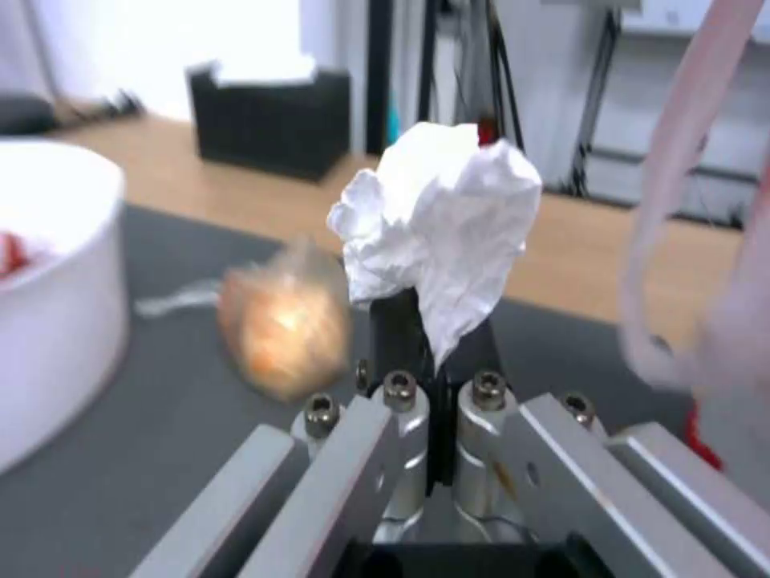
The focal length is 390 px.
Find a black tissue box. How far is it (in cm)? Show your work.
Location: (269, 121)
Edges: (195, 118), (349, 127)
Span in pixels = √((349 − 195)² + (127 − 118)²) = 154 px
Physical span ≈ 21.9 cm
Distance from the camera = focal length × physical span ÷ span in pixels = 390 × 21.9 ÷ 154 = 55.5 cm
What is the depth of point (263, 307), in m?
0.263
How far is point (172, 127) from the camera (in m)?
0.638
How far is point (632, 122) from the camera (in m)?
2.393
